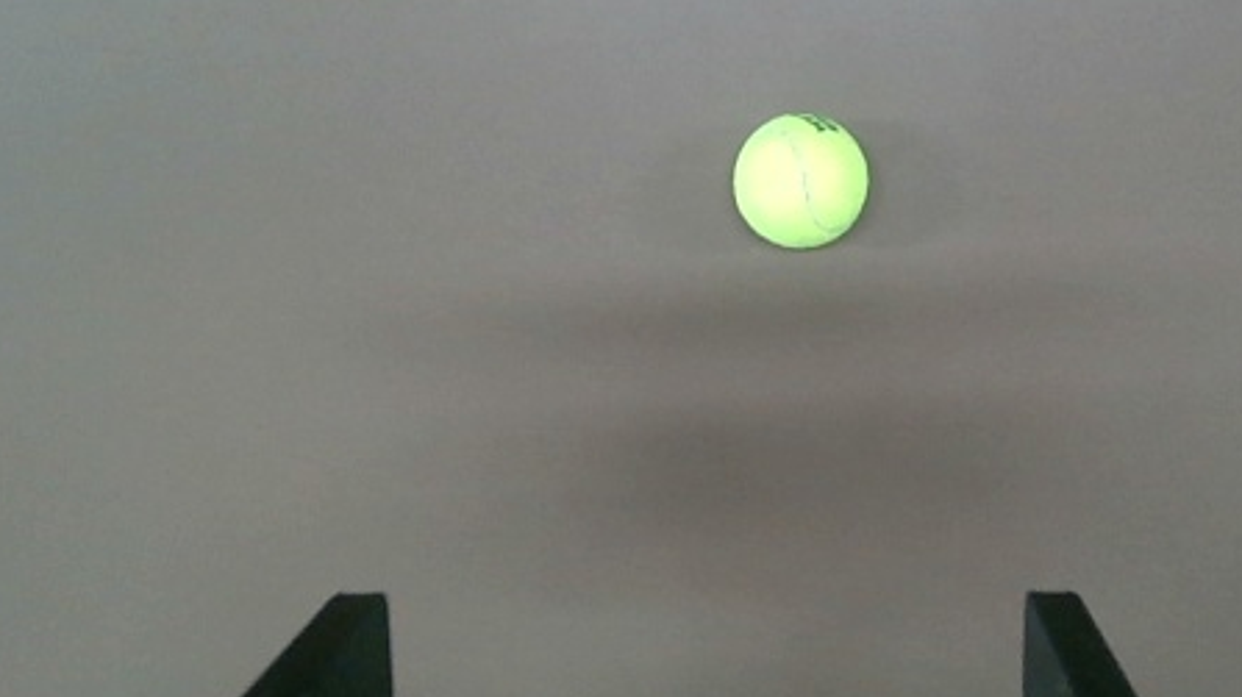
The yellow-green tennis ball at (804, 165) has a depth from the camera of 50.9 centimeters.
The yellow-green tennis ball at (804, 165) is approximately 6.5 centimeters in width.
